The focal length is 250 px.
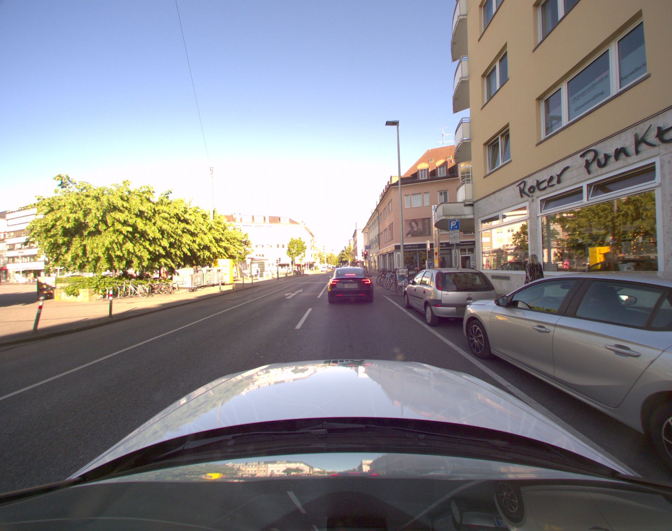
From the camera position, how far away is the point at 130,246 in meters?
13.7

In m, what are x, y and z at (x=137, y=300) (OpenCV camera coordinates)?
(-10.92, 1.91, 13.51)

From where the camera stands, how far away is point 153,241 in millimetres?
15809

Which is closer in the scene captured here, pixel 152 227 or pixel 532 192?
pixel 532 192

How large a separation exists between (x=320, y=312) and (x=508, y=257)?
825cm

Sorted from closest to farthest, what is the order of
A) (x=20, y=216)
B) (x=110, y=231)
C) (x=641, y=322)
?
(x=641, y=322), (x=110, y=231), (x=20, y=216)

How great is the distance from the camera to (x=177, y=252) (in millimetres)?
17874

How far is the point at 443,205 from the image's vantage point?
42.0 ft

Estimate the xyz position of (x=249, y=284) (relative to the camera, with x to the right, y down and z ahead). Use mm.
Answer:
(-8888, 1978, 24447)

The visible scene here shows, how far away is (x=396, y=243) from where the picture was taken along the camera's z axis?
3106 cm

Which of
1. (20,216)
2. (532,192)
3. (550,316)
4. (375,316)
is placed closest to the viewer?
(550,316)

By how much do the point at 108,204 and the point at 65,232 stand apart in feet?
7.84

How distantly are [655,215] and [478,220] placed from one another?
6935 mm

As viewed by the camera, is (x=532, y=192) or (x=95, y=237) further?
(x=95, y=237)

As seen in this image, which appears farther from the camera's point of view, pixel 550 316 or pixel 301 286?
pixel 301 286

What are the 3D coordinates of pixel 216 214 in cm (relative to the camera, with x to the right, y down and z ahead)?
(-1268, -495, 2569)

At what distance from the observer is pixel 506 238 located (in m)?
12.2

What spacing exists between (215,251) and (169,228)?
532 centimetres

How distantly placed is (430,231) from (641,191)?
80.8ft

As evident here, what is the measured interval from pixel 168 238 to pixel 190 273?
289 centimetres

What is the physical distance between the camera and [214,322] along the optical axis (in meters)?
7.19

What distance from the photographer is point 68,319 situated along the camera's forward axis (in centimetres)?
883

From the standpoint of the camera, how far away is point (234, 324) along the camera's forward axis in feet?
22.3
